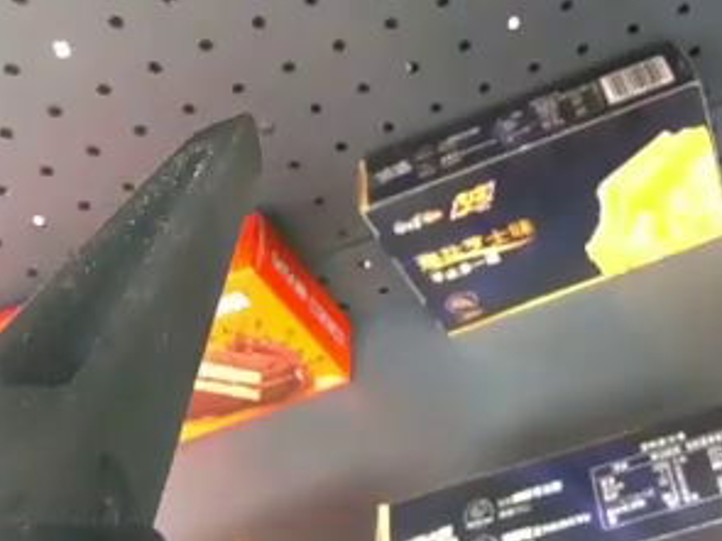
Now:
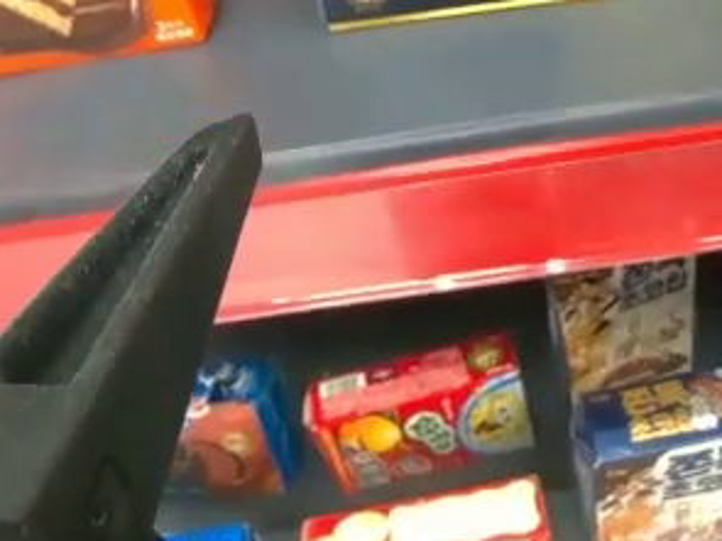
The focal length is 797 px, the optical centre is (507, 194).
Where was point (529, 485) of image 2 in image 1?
out of view
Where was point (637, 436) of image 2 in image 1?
out of view
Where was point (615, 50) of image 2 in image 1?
out of view
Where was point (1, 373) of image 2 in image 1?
on the gripper
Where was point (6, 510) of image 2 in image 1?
on the gripper
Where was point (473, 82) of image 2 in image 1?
out of view
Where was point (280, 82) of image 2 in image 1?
out of view
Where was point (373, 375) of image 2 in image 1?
out of view
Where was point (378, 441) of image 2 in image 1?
out of view
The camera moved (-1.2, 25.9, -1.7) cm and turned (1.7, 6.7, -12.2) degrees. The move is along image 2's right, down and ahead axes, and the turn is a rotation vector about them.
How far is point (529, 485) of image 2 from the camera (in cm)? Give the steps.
In image 1: out of view, so can't triangulate
Estimated depth ≈ 51.7 cm
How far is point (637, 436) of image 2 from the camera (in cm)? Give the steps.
In image 1: out of view, so can't triangulate
Estimated depth ≈ 46.1 cm
